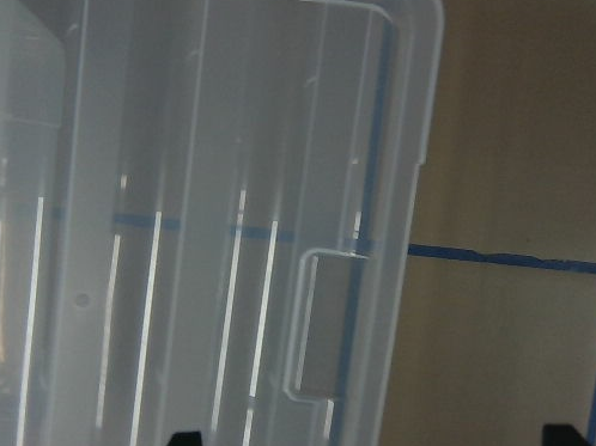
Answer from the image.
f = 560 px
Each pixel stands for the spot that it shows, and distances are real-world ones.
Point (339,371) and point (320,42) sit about 0.286 m from each other.
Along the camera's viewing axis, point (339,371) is 0.493 m out.
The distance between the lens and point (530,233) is 0.482 m.
